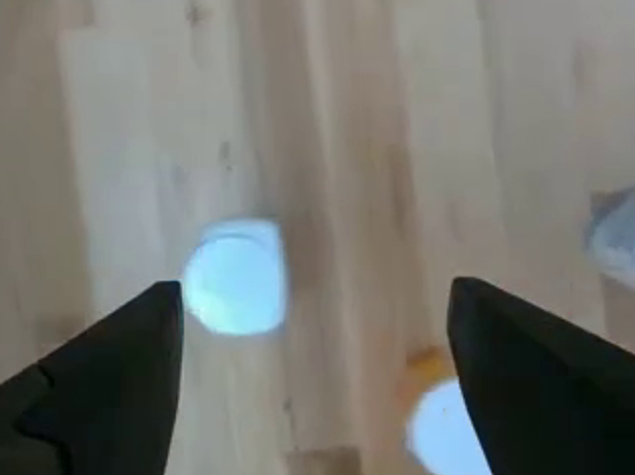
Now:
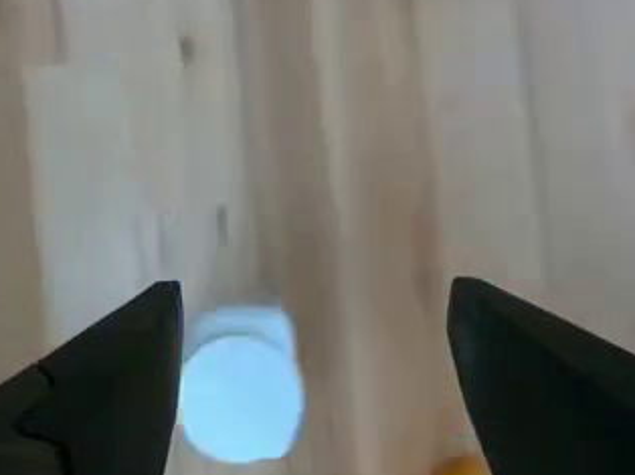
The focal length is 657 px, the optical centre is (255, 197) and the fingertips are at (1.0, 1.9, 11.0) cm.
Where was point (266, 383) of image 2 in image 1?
[259, 278]
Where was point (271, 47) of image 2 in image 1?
[265, 9]
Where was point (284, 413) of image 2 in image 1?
[274, 297]
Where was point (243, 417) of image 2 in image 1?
[240, 298]
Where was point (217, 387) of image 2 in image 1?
[220, 278]
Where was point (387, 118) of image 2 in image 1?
[364, 64]
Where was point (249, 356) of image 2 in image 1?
[244, 253]
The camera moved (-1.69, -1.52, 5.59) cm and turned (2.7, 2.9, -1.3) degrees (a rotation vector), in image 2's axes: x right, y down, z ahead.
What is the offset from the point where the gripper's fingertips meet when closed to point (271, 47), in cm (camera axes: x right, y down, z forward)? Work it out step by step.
In image 1: (265, 9)
Lens distortion: small
With the camera's turn undone = (265, 9) rotated by (-2.7, -2.9, 1.3) degrees = (236, 42)
Disparity in x = 236 - 271 = -35 px
Pixels from centre = 236 - 255 = -19 px
Depth = (focal length * move right - pixels from centre * move ahead) / disparity = (657 * (-1.69) - (-19) * 5.59) / (-35) = (-1110.33 - (-106.21)) / (-35) = -1004.12 / (-35) = 28.7 cm
Right of the camera = (x - centre x) * depth / focal length = (271 - 255) * 28.7 / 657 = 0.7 cm
Down from the camera = (y - centre y) * depth / focal length = (47 - 197) * 28.7 / 657 = -6.6 cm
From the fingertips = (right, down, depth) - fingertips = (0.7, -6.6, 28.7) - (1.0, 1.9, 11.0) = (-0.3, -8.5, 17.7) cm
If I closed now, would that point be between the fingertips? no
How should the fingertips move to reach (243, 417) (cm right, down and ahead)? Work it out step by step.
In image 1: (240, 298)
Lens distortion: small
With the camera's turn undone = (240, 298) rotated by (-2.7, -2.9, 1.3) degrees = (204, 329)
Disparity in y = 329 - 417 = -88 px
Pixels from centre = 329 - 197 = 132 px
Depth = (focal length * move down - pixels from centre * move ahead) / disparity = (657 * (-1.52) - 132 * 5.59) / (-88) = (-998.64 - 737.88) / (-88) = -1736.52 / (-88) = 19.7 cm
Right of the camera = (x - centre x) * depth / focal length = (243 - 255) * 19.7 / 657 = -0.4 cm
Down from the camera = (y - centre y) * depth / focal length = (417 - 197) * 19.7 / 657 = 6.6 cm
From the fingertips = (right, down, depth) - fingertips = (-0.4, 6.6, 19.7) - (1.0, 1.9, 11.0) = (-1.4, 4.7, 8.7) cm
If I closed now, would that point be between the fingertips? no
